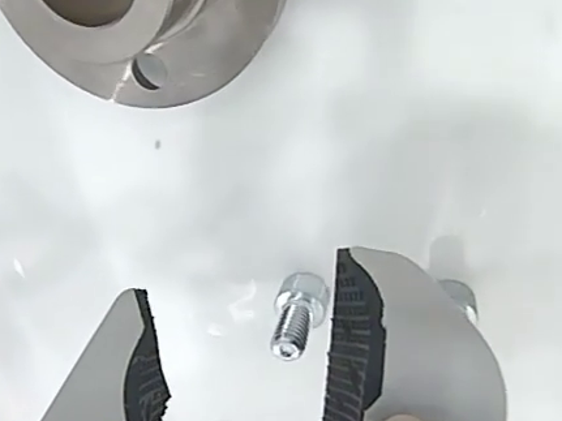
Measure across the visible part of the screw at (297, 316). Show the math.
True span ≈ 2.2 cm
Edges: (287, 360), (308, 272)
Span in the image = √((308 − 287)² + (360 − 272)²) = 90 px
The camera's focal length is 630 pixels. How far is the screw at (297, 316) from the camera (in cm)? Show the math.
Distance = focal length × true span / span in the image = 630 × 2.2 / 90 = 15.4 cm
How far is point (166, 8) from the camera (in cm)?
9.2
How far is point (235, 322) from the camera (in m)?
0.165
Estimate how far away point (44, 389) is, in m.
0.198
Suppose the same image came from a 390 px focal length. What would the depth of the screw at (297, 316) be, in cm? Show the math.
Distance = focal length × true span / span in the image = 390 × 2.2 / 90 = 9.5 cm
